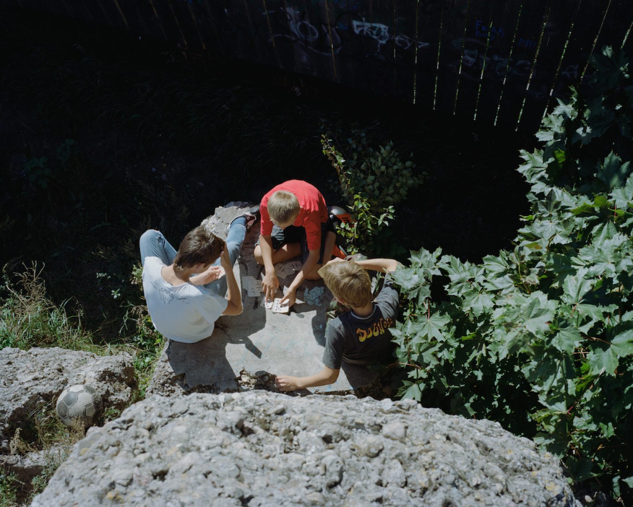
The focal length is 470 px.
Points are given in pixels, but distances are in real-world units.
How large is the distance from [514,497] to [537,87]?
3.68 m

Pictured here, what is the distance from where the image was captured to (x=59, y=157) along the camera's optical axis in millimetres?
5711

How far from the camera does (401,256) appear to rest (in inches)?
165

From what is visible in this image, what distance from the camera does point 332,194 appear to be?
5074 mm

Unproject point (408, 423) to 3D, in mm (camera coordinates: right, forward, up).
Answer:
(375, 1908, -692)

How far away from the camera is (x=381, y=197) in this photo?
4.07 m

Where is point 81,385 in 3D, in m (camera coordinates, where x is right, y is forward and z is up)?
(-1.78, 3.56, -1.00)

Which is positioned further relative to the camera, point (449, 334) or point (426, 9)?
point (426, 9)

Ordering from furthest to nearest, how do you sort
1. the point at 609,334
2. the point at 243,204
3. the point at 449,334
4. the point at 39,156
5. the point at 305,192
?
the point at 39,156 > the point at 243,204 > the point at 305,192 > the point at 449,334 > the point at 609,334

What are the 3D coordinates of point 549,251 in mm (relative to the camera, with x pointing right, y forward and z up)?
(1270, 2551, 13)

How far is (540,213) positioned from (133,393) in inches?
135

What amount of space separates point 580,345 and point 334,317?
1.74 m

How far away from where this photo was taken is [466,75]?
14.3 feet

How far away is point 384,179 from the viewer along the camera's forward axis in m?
4.11

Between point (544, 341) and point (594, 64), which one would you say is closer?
point (544, 341)

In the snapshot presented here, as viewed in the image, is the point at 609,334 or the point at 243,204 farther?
the point at 243,204

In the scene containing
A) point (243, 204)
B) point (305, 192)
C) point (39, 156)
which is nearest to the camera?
point (305, 192)

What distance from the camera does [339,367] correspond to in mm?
3010

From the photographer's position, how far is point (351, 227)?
4.11 m

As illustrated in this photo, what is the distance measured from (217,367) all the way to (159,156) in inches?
125

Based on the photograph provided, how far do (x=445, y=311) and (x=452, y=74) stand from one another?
260 cm

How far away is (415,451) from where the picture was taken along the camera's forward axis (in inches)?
67.9

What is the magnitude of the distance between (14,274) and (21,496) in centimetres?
249
